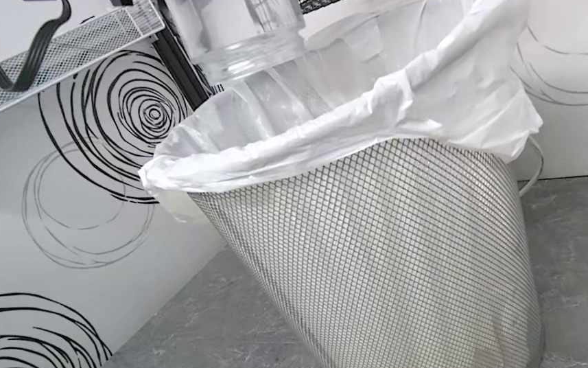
Operator: Is the surface at <280, 25> located more distant from the camera compared to the surface at <449, 50>?
Robot: yes
Operator: Is the surface at <81, 106> located more distant from the camera compared to the surface at <522, 285>?
Robot: yes
Operator: Is the surface at <449, 282> located more distant from the camera compared to the surface at <162, 78>?
Robot: no
Operator: Is distance camera to the surface at <234, 223> smaller than 20 centimeters?
Robot: no
